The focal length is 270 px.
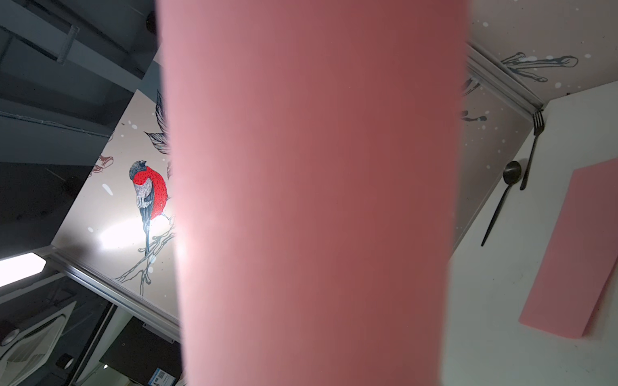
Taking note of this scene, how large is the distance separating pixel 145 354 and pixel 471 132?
115.7 cm

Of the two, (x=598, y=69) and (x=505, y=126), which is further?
(x=505, y=126)

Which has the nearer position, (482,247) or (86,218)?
(482,247)

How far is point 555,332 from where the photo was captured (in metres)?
0.41

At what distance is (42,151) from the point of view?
87.50 inches

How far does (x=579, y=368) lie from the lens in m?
0.36

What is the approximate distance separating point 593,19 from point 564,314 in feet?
1.70

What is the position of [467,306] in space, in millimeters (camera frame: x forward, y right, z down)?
(581, 336, 227)

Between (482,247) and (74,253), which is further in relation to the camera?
(74,253)

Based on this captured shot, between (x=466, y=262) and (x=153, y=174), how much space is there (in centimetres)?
83.4

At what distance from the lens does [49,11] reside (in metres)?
2.19

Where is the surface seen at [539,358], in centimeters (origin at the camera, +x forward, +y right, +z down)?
(41.0, 34.6, 23.4)

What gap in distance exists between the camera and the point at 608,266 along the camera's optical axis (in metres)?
0.40

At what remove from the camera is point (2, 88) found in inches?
84.78

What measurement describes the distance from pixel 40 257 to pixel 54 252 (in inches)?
2.97

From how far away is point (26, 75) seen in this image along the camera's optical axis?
7.451 ft

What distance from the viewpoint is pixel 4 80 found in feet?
7.03

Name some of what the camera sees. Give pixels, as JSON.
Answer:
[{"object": "paper", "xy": [310, 217]}]
